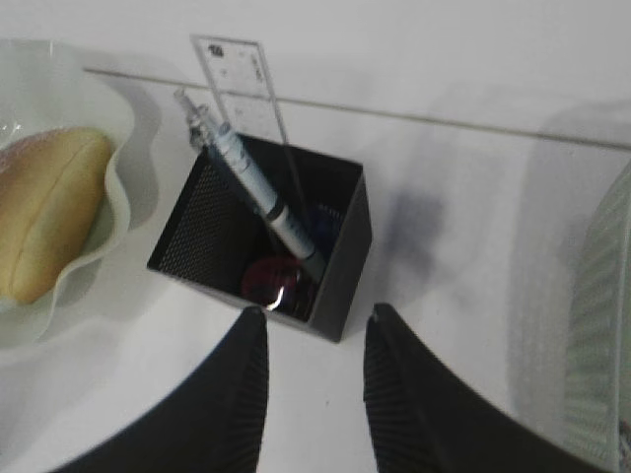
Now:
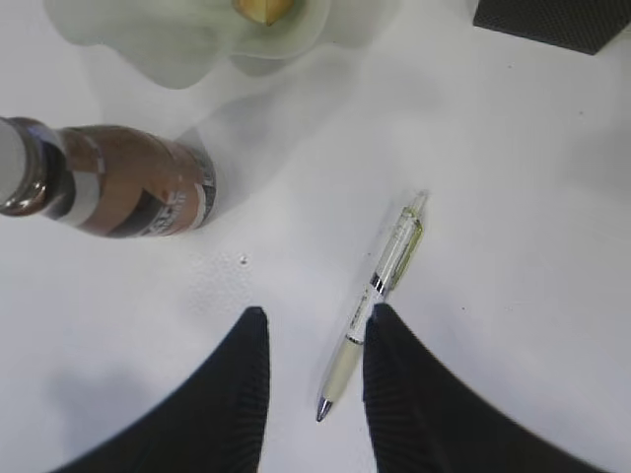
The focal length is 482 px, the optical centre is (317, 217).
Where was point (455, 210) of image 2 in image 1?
out of view
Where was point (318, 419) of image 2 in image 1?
out of view
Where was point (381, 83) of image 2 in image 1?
[142, 360]
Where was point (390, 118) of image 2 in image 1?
[147, 400]
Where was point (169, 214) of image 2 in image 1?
out of view
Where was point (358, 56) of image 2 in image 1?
[125, 331]
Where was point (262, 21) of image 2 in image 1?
[14, 305]
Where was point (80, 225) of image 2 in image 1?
out of view
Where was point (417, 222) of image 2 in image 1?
out of view
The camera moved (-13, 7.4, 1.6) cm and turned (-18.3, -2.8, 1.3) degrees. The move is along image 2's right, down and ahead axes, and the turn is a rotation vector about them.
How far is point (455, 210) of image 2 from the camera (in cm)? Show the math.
In image 1: out of view, so can't triangulate
Depth ≈ 28.8 cm
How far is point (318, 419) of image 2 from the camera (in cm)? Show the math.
In image 1: out of view, so can't triangulate
Depth ≈ 29.5 cm
